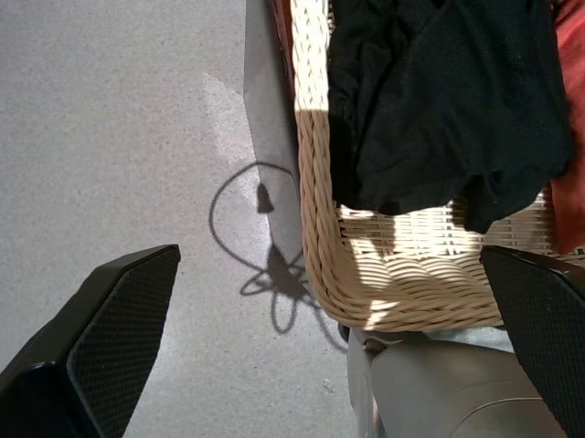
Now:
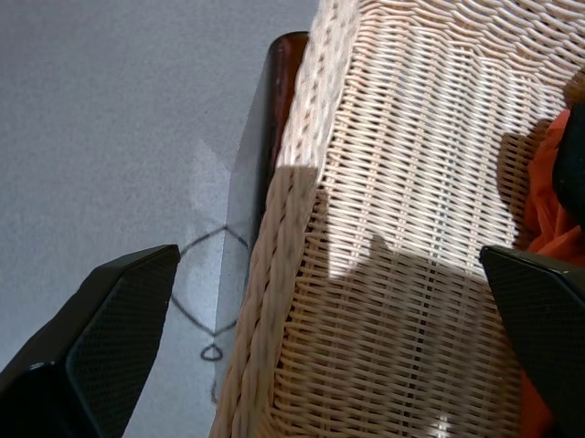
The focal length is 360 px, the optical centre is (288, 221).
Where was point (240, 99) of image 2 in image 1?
[229, 21]
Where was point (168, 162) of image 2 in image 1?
[183, 104]
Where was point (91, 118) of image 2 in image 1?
[101, 84]
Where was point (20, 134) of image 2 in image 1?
[47, 119]
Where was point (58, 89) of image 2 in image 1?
[62, 67]
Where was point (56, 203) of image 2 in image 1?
[101, 171]
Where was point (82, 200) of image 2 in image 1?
[122, 161]
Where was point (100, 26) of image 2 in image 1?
out of view
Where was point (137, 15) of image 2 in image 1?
out of view
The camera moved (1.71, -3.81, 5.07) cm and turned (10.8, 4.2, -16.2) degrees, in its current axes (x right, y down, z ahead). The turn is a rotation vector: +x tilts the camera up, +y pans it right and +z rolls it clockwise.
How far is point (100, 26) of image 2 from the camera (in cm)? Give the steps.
Match in image 1: out of view, so can't triangulate
Depth ≈ 59.3 cm
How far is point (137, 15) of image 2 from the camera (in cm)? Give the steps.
Match in image 1: out of view, so can't triangulate
Depth ≈ 59.7 cm
